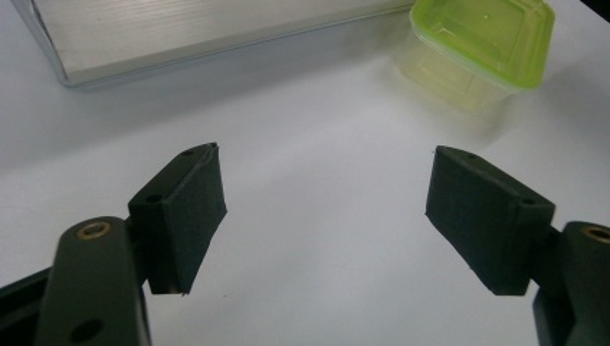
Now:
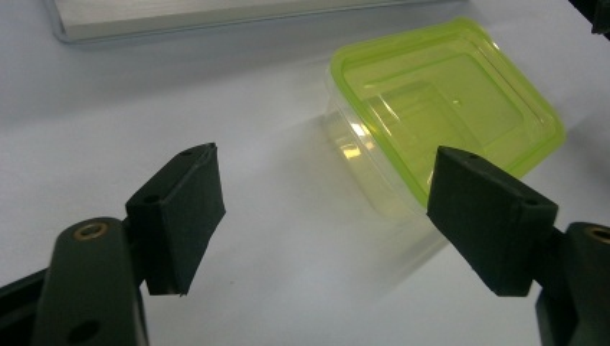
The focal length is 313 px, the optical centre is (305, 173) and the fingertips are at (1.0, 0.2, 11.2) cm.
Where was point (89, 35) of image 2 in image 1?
[89, 78]
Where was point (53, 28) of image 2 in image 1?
[58, 75]
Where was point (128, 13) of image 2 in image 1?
[124, 55]
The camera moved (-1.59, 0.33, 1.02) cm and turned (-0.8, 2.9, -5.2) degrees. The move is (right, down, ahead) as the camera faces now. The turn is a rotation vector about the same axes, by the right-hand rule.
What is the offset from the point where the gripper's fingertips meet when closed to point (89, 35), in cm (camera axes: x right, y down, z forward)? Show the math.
In image 1: (89, 78)
Lens distortion: small
Without the rotation = (89, 78) rotated by (0.8, -2.9, 5.2) degrees = (74, 49)
Parallax in x = 74 - 89 = -15 px
Pixels from centre = 74 - 305 = -231 px
Depth = (focal length * move right - pixels from centre * move ahead) / parallax = (313 * (-1.59) - (-231) * 1.02) / (-15) = (-497.67 - (-235.62)) / (-15) = -262.05 / (-15) = 17.5 cm
Right of the camera = (x - centre x) * depth / focal length = (89 - 305) * 17.5 / 313 = -12.1 cm
Down from the camera = (y - centre y) * depth / focal length = (35 - 173) * 17.5 / 313 = -7.7 cm
Offset = (right, down, depth) - fingertips = (-12.1, -7.7, 17.5) - (1.0, 0.2, 11.2) = (-13.1, -7.9, 6.3) cm
Would the fingertips close on that exact spot? no
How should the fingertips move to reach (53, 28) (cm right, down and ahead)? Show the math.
In image 1: (58, 75)
Lens distortion: small
Without the rotation = (58, 75) rotated by (0.8, -2.9, 5.2) degrees = (41, 42)
Parallax in y = 42 - 28 = 14 px
Pixels from centre = 42 - 173 = -131 px
Depth = (focal length * move down - pixels from centre * move ahead) / parallax = (313 * 0.33 - (-131) * 1.02) / 14 = (103.29 - (-133.62)) / 14 = 236.91 / 14 = 16.9 cm
Right of the camera = (x - centre x) * depth / focal length = (53 - 305) * 16.9 / 313 = -13.6 cm
Down from the camera = (y - centre y) * depth / focal length = (28 - 173) * 16.9 / 313 = -7.8 cm
Offset = (right, down, depth) - fingertips = (-13.6, -7.8, 16.9) - (1.0, 0.2, 11.2) = (-14.6, -8.0, 5.7) cm
Would the fingertips close on that exact spot? no
